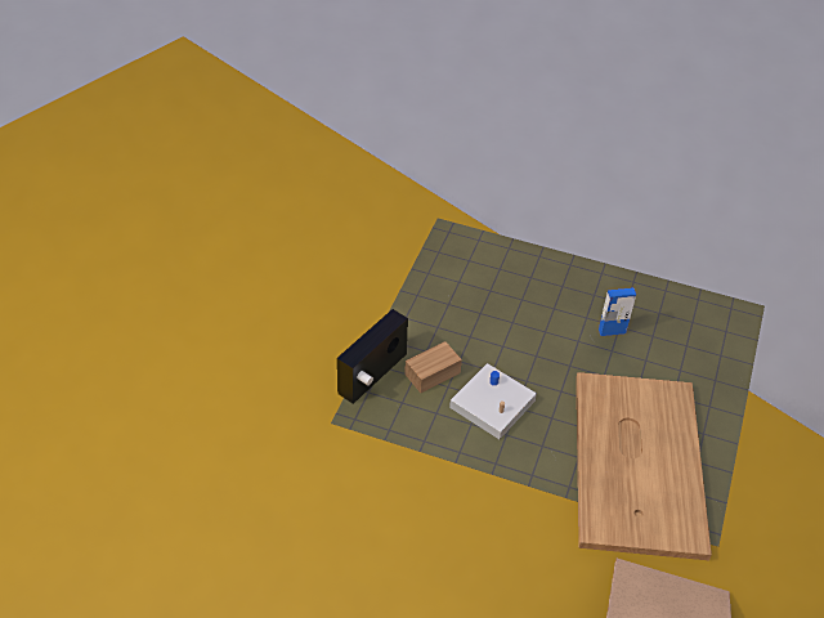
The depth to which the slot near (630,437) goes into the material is 0.4 cm.
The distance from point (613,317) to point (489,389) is 15.6 cm.
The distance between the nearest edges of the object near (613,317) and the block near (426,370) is 15.8 cm.
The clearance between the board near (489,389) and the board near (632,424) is 4.1 cm.
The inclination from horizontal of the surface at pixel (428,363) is 0°.
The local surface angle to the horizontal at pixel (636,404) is 0°.
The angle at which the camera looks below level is 47°.
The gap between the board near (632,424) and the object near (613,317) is 5.9 cm.
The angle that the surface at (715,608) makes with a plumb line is 59°.
